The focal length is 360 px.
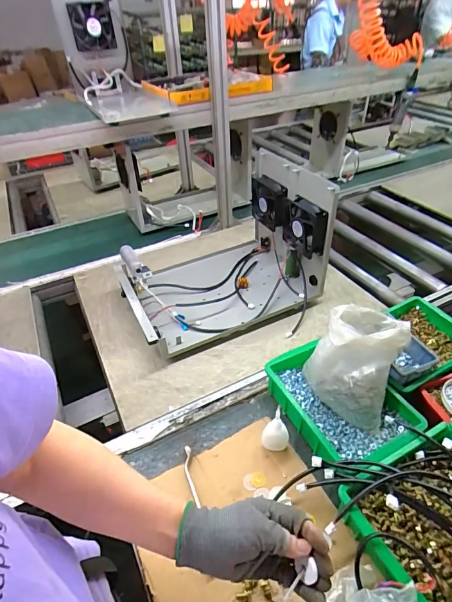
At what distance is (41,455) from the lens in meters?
0.36

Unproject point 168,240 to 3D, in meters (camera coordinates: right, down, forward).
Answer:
(-0.197, -0.208, 1.239)

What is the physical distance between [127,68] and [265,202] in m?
0.71

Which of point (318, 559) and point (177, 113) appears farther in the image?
point (177, 113)

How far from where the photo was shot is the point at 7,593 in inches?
8.44

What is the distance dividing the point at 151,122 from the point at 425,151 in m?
1.38

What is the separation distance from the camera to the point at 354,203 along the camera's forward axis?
1434 millimetres

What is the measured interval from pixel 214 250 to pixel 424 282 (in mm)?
633

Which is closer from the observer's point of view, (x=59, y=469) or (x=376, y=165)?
(x=59, y=469)

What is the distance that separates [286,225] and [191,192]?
0.66 metres

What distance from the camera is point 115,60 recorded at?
1.22 m

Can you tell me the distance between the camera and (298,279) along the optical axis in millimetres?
1013

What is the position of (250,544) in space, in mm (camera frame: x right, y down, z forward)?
(23, 237, 352)

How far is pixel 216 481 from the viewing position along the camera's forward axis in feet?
1.97

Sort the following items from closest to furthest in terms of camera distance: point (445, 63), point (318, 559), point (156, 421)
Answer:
point (318, 559)
point (156, 421)
point (445, 63)

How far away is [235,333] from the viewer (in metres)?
0.87

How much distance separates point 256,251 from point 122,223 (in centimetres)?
53.9

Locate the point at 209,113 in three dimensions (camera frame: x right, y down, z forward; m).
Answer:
(-0.047, -0.544, 1.047)

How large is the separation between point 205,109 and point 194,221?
0.36m

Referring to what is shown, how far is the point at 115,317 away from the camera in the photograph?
948 millimetres

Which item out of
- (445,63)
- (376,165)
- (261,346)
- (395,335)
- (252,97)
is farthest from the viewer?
(376,165)

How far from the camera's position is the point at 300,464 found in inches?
24.22

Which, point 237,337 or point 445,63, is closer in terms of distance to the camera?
point 237,337
